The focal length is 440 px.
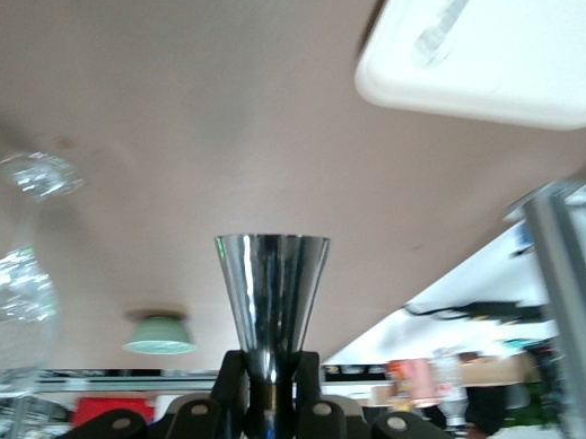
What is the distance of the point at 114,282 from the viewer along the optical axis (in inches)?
27.34

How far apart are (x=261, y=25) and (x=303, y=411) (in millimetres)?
238

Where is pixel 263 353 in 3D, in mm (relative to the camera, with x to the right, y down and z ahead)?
(-10, 45, 144)

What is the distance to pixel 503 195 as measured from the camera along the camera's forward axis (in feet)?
1.59

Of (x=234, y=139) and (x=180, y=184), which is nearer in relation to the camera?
(x=234, y=139)

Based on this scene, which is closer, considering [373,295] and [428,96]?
[428,96]

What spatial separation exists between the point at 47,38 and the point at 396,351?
131.8 cm

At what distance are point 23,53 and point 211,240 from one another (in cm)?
31.6

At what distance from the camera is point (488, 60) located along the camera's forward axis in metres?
0.31

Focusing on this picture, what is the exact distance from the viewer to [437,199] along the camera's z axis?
48.5cm

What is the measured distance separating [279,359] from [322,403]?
2.8 cm

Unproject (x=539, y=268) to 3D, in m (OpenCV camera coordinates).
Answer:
(0.267, 0.053, 0.467)

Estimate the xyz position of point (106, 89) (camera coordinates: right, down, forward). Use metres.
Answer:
(-0.136, -0.095, 0.322)

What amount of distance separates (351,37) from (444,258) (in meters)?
0.45

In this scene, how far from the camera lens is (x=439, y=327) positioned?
109.2 centimetres

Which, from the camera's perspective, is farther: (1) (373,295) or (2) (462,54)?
(1) (373,295)

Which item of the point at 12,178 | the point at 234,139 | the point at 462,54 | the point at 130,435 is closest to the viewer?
the point at 130,435

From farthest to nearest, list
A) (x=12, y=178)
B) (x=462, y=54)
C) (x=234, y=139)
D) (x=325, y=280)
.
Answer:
(x=325, y=280)
(x=12, y=178)
(x=234, y=139)
(x=462, y=54)

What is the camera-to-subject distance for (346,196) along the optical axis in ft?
1.56

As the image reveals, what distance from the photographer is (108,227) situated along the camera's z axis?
1.714ft

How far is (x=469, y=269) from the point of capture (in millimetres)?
707

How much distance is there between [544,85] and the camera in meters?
0.33

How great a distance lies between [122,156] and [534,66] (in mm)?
341
